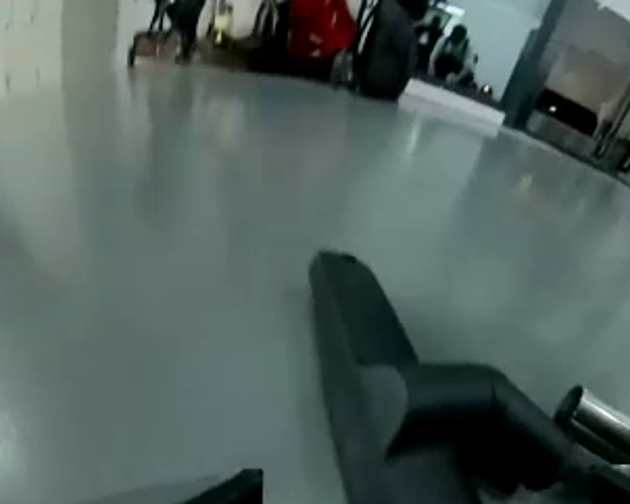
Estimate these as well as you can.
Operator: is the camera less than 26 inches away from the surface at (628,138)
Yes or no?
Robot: No.
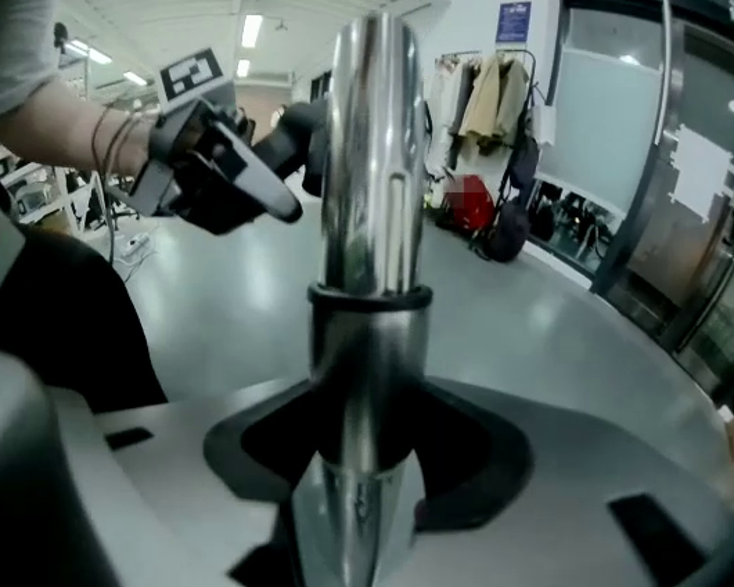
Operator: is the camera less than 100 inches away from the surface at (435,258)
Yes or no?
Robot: Yes.
